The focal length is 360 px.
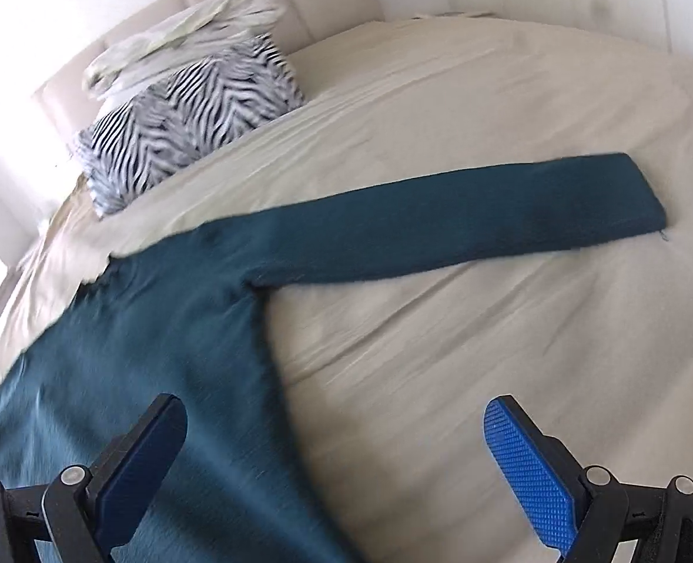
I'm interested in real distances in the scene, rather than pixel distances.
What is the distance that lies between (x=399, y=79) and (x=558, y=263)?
50.9 centimetres

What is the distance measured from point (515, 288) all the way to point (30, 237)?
2399mm

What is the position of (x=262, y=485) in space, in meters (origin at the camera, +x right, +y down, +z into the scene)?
(-0.045, 0.111, 0.173)

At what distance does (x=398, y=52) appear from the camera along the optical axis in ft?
2.416

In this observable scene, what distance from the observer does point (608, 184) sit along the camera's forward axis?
0.229 meters

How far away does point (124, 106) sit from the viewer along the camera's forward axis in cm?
69.3

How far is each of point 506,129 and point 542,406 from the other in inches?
12.21

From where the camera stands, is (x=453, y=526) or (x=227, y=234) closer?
(x=453, y=526)

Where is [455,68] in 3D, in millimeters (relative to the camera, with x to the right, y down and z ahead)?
(189, -367, 531)

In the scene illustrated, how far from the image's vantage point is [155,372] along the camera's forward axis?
0.284 metres

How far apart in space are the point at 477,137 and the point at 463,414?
306 millimetres

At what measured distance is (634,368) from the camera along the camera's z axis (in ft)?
0.508

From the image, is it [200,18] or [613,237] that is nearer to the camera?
[613,237]

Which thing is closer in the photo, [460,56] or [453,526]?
[453,526]

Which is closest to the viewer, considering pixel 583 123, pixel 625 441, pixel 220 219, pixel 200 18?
pixel 625 441

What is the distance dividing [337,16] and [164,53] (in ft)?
3.425

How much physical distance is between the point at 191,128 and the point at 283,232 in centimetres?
52.8

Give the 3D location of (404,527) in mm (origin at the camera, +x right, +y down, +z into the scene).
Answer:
(30, 122, 150)

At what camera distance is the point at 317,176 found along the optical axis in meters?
0.434

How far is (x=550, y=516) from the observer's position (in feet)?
0.195

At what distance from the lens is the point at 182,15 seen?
28.39 inches

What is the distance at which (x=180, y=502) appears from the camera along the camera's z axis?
0.182 metres

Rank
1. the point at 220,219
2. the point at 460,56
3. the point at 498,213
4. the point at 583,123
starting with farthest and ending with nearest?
the point at 460,56 → the point at 220,219 → the point at 583,123 → the point at 498,213
